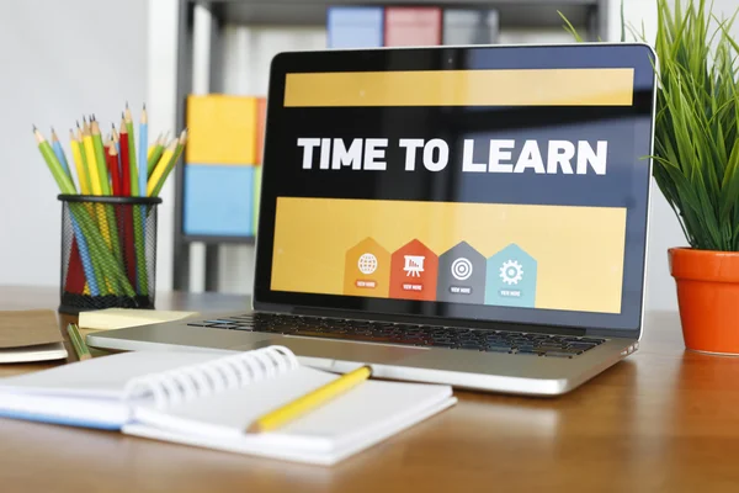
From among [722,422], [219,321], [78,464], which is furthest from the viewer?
[219,321]

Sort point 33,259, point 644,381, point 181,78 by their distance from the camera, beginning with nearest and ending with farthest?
point 644,381, point 181,78, point 33,259

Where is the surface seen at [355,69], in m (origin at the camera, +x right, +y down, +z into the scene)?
(-0.02, -0.21, 1.01)

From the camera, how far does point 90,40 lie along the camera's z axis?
8.39 ft

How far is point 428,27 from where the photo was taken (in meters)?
2.11

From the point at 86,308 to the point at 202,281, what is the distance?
1488mm

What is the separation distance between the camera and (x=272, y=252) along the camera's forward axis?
101 cm

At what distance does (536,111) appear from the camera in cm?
92

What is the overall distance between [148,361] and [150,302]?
497 millimetres

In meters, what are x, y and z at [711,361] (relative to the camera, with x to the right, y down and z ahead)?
(0.32, 0.11, 0.81)

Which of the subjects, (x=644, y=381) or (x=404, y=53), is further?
(x=404, y=53)

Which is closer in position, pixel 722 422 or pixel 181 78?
pixel 722 422

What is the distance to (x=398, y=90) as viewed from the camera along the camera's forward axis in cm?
99

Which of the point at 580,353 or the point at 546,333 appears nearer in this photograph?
the point at 580,353

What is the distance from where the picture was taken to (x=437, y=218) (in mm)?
943

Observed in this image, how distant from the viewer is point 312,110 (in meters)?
1.02

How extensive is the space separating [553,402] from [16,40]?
94.6 inches

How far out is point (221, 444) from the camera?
0.45m

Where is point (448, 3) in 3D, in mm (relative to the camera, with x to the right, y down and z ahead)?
(194, -593, 2121)

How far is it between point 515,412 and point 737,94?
16.9 inches

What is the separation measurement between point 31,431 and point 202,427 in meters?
0.11

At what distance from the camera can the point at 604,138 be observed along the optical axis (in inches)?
35.0

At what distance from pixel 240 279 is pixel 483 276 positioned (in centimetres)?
172
